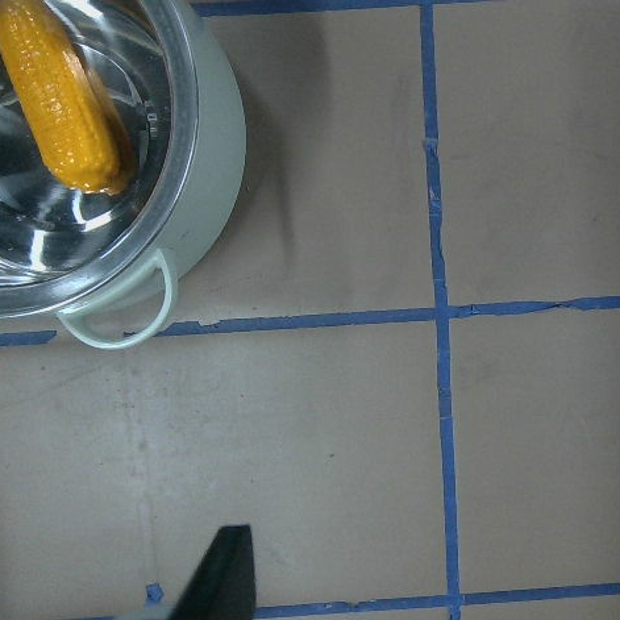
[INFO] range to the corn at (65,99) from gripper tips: 358 mm
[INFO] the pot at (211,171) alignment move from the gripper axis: Left: 119 mm; up: 125 mm
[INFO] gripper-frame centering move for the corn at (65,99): Left: 213 mm; up: 171 mm
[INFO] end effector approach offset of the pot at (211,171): 215 mm
